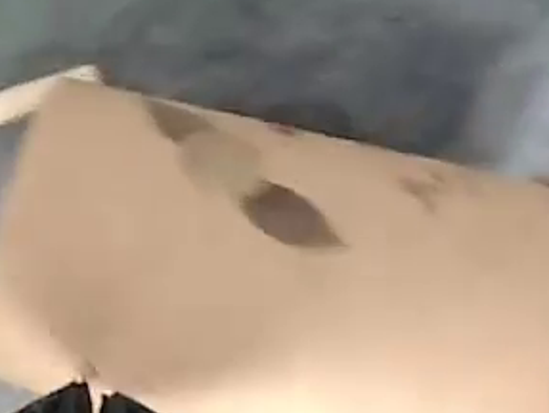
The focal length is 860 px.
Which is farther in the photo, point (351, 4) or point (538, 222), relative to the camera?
point (351, 4)

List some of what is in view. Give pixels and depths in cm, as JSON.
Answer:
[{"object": "cup", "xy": [295, 331], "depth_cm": 14.5}]

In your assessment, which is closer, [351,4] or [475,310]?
[475,310]

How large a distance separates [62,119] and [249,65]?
1.59 inches

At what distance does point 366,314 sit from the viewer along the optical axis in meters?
0.144

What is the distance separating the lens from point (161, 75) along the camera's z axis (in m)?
0.171

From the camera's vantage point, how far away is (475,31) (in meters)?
0.179

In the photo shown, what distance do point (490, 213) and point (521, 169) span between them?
4.2 cm

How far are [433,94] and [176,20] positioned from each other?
0.175ft

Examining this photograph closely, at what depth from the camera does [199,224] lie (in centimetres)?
14.8

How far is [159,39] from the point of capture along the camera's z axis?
0.555ft

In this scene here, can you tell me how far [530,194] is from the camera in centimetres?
15.5

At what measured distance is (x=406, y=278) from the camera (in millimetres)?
145

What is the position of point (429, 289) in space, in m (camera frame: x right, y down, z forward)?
(0.025, 0.014, 0.145)

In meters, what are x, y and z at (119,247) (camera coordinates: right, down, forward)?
(-0.027, 0.007, 0.150)

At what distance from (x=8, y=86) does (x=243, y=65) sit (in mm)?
46

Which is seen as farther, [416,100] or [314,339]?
[416,100]

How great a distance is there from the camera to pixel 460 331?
0.143 meters
